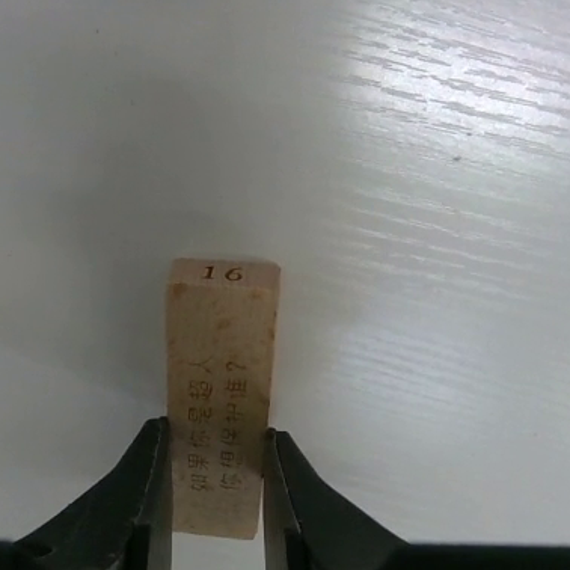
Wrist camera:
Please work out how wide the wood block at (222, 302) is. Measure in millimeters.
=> 24 millimeters
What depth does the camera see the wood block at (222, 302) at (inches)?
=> 5.1 inches
